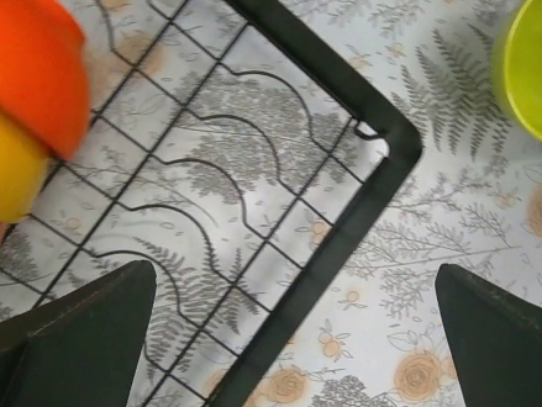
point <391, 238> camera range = 0.36 metres.
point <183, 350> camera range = 0.33 metres.
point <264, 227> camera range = 0.34 metres.
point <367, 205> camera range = 0.31 metres.
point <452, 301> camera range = 0.13 metres.
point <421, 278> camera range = 0.36 metres.
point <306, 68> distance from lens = 0.32 metres.
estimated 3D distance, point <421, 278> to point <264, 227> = 0.13 metres.
